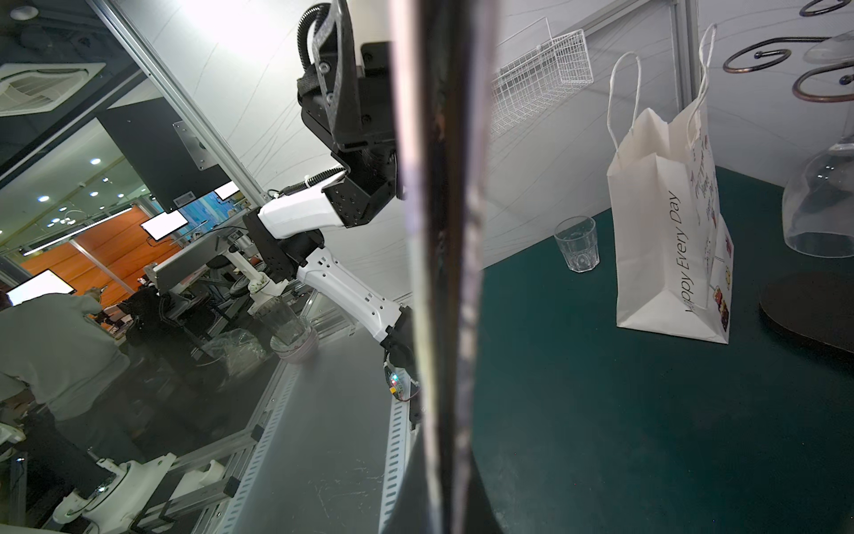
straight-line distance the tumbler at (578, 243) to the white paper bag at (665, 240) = 22.1 centimetres
